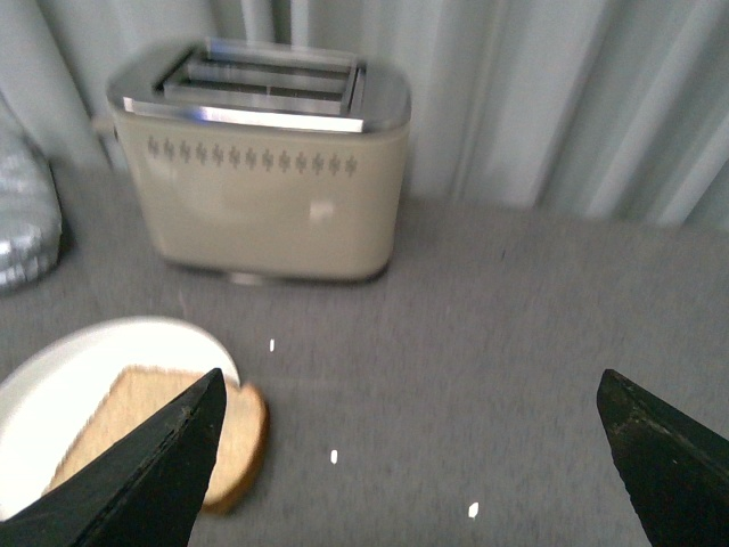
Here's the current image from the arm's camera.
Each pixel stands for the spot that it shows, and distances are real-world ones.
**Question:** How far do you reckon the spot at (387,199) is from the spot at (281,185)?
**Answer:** Roughly 9.3 centimetres

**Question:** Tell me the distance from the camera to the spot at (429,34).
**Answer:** Roughly 48.2 centimetres

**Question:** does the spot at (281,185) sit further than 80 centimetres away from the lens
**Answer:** No

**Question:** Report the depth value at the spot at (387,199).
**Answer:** Roughly 40.2 centimetres

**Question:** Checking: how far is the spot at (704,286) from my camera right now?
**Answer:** Roughly 51.4 centimetres

